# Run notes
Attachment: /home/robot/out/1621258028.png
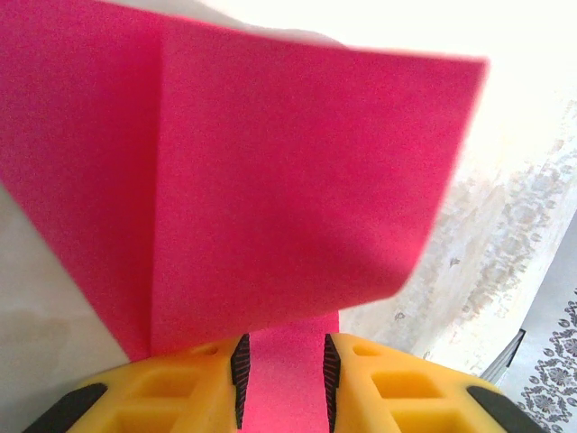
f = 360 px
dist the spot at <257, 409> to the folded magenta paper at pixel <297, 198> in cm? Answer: ~6.6 cm
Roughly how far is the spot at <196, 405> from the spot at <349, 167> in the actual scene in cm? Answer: Looks like 6.6 cm.
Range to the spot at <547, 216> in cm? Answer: Close to 34.9 cm.
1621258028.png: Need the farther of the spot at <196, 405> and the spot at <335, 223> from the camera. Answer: The spot at <335, 223>.
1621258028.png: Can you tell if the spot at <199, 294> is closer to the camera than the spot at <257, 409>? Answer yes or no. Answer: Yes.
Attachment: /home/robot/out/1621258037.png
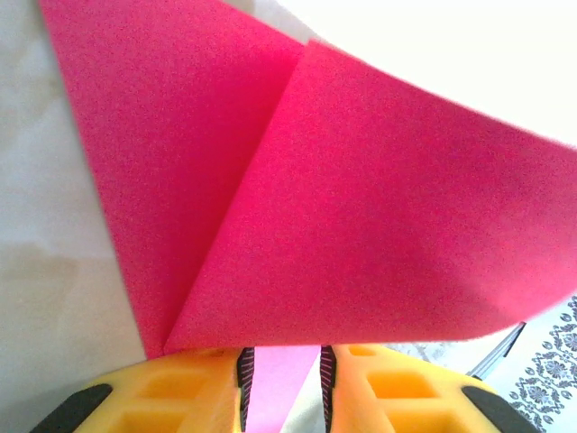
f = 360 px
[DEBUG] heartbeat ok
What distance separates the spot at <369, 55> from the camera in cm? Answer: Approximately 7.8 cm.
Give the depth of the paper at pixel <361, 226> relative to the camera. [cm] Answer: Its depth is about 6.1 cm.
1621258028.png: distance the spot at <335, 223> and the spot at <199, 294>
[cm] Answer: My estimate is 4.3 cm.
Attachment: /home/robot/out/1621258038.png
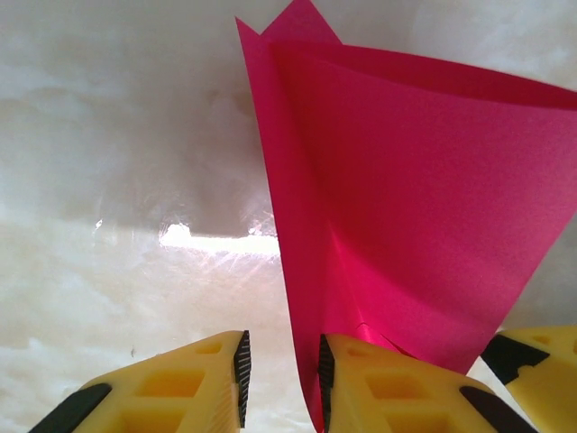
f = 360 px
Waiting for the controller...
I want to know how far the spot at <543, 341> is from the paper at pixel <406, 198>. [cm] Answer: Estimated: 7.5 cm.
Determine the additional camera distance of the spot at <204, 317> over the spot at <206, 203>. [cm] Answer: Around 2.1 cm deeper.
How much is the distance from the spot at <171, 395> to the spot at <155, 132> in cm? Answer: It comes to 6.7 cm.
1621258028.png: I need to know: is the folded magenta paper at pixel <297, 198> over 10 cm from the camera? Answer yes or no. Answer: No.
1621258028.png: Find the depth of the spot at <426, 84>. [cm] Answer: It's 10.9 cm away.
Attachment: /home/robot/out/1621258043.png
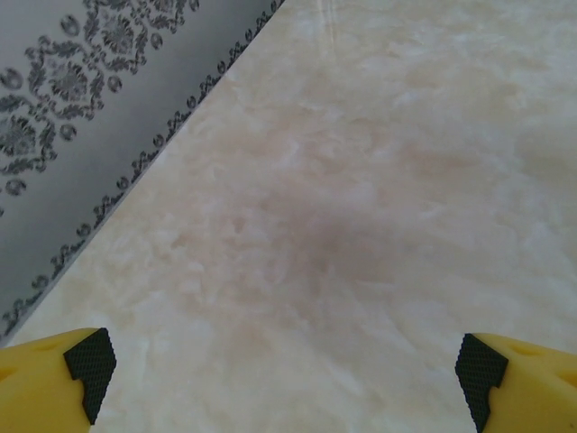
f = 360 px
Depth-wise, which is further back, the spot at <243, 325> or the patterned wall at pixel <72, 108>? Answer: My answer is the patterned wall at pixel <72, 108>.
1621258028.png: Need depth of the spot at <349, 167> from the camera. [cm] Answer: Estimated at 9.5 cm.
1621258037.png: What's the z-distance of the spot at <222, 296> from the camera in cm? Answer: The depth is 6.6 cm.
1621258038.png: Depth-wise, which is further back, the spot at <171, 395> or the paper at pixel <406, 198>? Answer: That's the paper at pixel <406, 198>.
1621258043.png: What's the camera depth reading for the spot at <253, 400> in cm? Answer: Looks like 20.8 cm.
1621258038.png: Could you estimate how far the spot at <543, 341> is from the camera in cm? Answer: I'd say 12.5 cm.
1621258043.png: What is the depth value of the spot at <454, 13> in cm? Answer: 32.6 cm, roughly.
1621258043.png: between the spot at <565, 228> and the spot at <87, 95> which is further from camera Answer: The spot at <87, 95> is further.
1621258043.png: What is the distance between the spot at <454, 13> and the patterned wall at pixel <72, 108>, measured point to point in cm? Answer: Straight line: 35.0 cm.
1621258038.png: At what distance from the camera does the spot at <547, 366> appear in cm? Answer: The camera is 11.9 cm from the spot at <547, 366>.
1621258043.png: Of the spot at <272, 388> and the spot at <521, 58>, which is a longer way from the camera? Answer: The spot at <521, 58>, I'd say.
